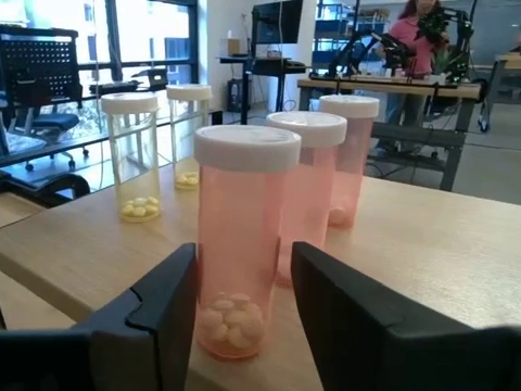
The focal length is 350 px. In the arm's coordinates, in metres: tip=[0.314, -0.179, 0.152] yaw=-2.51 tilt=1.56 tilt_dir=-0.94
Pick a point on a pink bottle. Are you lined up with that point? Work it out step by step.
Pink bottle: at (240, 255)
Where the gripper would land if lowered vertically: (249, 320)
Gap right in the picture ≈ -0.005 m
Gap up in the picture ≈ -0.017 m, after correcting for the viewing angle (in raw pixels, the point is above the landing spot)
Picture right, in the arm's axes = (cos(yaw), sin(yaw)) = (cos(-2.51), sin(-2.51)) = (-0.807, -0.590)
Picture up, in the arm's axes = (-sin(yaw), cos(yaw)) = (0.590, -0.807)
Move = gap right × picture right + gap up × picture up = -0.005 × (-0.807, -0.590) + (-0.017) × (0.590, -0.807) = (-0.006, 0.017) m
Target = tip + move = (0.314, -0.179) + (-0.006, 0.017) = (0.308, -0.162) m
Distance to move = √((-0.006)² + 0.017²) = 0.018 m
Lined up (within 0.02 m)? 0.018 < 0.02, so yes
